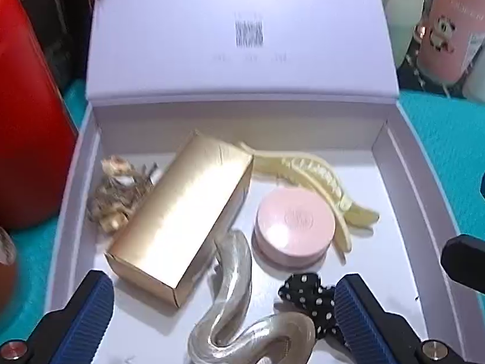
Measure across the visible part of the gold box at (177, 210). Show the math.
Real span: about 4.6 cm
Opposite edges: (149, 194), (218, 235)
Span in pixels = sqrt((218 - 149)^2 + (235 - 194)^2) = 80 px
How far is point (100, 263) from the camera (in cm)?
21.8
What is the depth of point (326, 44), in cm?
23.8
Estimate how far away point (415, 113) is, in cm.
30.5
